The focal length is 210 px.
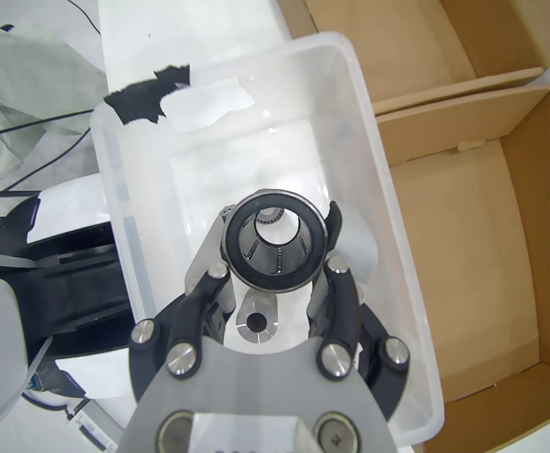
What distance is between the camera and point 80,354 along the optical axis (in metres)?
0.457

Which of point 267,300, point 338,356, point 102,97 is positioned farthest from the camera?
point 102,97

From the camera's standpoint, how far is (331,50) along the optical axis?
0.139 metres

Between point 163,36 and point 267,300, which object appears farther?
point 163,36

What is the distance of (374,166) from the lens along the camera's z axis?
0.445 feet

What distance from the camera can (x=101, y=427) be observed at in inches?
28.28

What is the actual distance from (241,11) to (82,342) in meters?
0.757

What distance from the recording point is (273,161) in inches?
9.10

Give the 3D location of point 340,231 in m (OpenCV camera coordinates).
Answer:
(0.033, 0.006, 0.096)

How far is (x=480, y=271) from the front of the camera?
21.2 cm

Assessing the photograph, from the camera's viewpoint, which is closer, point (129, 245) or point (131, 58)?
point (129, 245)

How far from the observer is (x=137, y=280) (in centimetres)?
14.4

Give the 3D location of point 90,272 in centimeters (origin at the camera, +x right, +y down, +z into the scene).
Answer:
(-46.0, 14.0, 50.5)

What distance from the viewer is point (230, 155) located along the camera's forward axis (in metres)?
0.233

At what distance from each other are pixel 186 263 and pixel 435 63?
37.0cm

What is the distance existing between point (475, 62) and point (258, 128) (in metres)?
0.264

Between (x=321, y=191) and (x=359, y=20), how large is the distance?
21.0 cm
